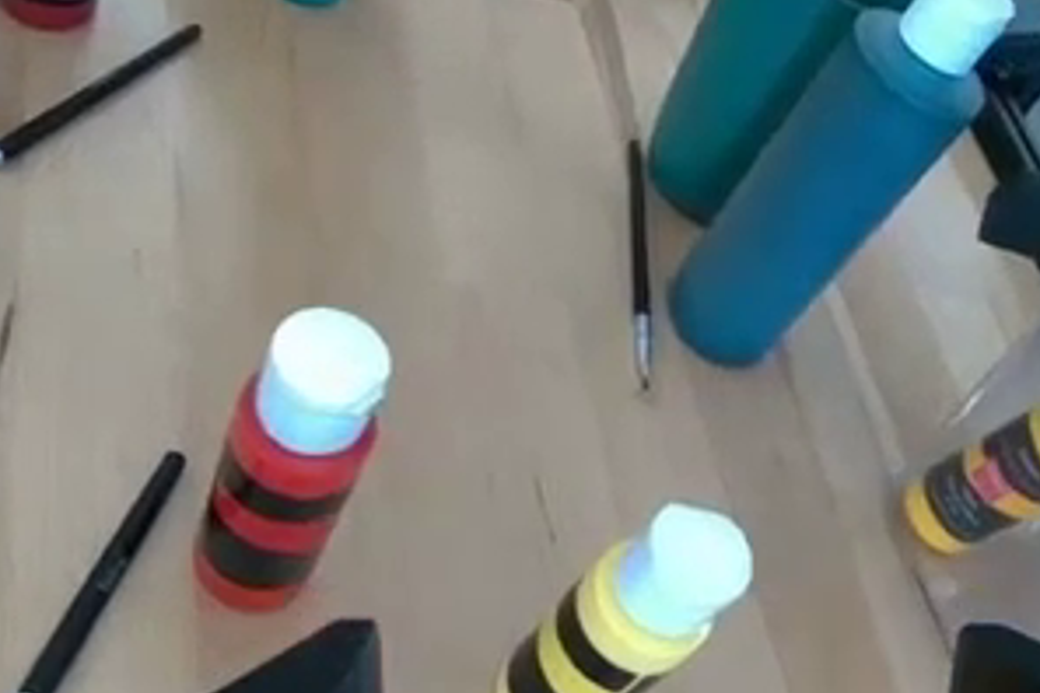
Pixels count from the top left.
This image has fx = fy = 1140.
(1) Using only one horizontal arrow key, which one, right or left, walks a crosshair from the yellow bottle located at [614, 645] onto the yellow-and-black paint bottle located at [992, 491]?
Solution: Right.
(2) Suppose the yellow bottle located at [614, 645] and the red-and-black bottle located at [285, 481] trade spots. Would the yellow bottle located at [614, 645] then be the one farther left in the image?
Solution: Yes.
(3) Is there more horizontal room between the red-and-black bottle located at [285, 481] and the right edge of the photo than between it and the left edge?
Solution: Yes.
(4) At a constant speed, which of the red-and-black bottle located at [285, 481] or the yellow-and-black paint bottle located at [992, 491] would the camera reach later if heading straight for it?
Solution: The yellow-and-black paint bottle.
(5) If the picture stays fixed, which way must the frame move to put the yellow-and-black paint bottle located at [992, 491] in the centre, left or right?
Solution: Right.
